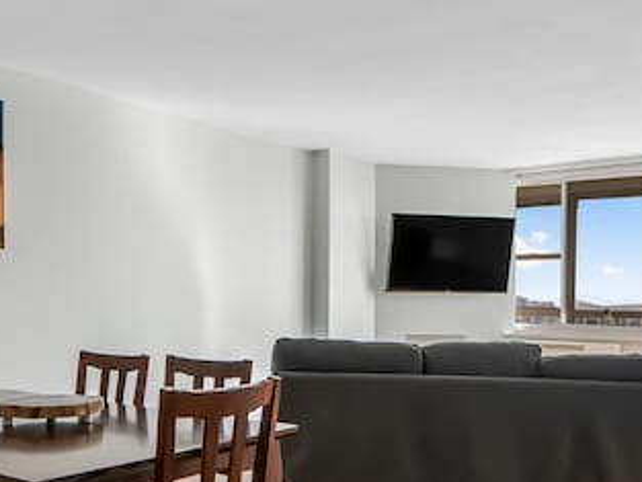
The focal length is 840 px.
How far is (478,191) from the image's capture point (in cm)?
812

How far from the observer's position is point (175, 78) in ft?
15.3

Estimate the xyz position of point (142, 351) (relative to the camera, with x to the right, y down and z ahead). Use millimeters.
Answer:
(-1156, 717, 5309)

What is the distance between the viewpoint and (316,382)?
4266mm

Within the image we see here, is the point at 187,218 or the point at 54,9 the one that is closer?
the point at 54,9

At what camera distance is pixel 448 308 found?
26.4 feet

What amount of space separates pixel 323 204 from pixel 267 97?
2114 mm

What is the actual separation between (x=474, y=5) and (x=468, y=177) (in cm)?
468

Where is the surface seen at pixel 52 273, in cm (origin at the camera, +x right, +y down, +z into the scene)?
(-153, 19, 465)

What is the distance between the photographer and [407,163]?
7.85m

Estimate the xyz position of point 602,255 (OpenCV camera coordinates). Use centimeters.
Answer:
(248, 13, 770)

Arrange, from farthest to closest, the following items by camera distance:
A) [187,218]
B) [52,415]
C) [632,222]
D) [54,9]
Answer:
[632,222], [187,218], [54,9], [52,415]

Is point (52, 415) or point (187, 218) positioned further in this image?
point (187, 218)

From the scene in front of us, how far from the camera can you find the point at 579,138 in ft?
21.5

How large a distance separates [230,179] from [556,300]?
139 inches

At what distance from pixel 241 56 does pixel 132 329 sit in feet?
6.42

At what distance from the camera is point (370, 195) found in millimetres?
7711

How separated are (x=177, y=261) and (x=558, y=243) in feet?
13.0

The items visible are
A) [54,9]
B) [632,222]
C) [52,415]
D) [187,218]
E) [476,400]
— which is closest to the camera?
[52,415]

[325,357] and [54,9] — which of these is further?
[325,357]

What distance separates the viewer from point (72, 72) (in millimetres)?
4510

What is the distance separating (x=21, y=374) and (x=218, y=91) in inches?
78.3

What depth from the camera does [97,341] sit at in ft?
16.2
